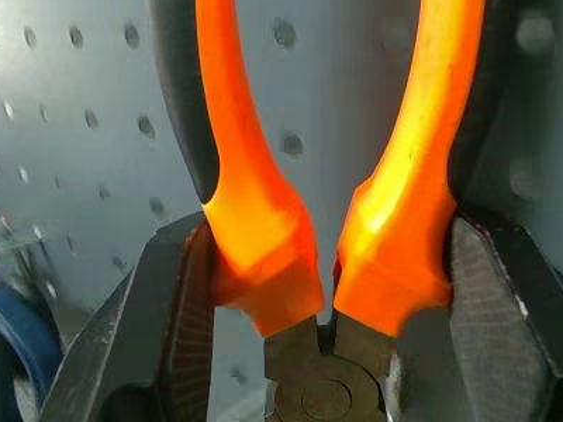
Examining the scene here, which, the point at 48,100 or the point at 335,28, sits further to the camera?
the point at 48,100

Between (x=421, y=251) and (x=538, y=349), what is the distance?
0.024 meters

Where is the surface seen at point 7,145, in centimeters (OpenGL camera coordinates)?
(-9.9, 2.4, -19.8)

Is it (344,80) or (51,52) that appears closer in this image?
(344,80)

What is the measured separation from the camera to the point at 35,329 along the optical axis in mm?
175

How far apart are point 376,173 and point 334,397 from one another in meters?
0.043

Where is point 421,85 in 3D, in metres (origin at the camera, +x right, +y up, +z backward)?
(0.019, 0.018, -0.076)

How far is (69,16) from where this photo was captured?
15.1cm

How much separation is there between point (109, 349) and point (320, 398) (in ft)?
0.160

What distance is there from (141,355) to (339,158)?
64 mm

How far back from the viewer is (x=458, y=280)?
89 mm

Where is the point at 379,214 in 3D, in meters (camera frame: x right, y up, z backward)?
(0.014, 0.000, -0.082)

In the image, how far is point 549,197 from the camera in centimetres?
9.1

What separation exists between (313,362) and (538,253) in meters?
0.041

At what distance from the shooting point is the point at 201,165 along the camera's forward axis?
7.6 cm

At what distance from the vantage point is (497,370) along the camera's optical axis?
75mm

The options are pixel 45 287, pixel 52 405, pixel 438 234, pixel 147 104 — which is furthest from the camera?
pixel 45 287

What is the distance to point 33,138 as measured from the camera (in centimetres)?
18.6

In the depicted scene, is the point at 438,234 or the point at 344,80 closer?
the point at 438,234

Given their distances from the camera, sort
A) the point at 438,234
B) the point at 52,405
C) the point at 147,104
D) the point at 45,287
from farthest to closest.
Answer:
the point at 45,287 → the point at 147,104 → the point at 438,234 → the point at 52,405

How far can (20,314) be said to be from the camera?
0.176 metres

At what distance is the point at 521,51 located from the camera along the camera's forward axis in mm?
85

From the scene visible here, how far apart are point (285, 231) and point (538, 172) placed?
0.143ft
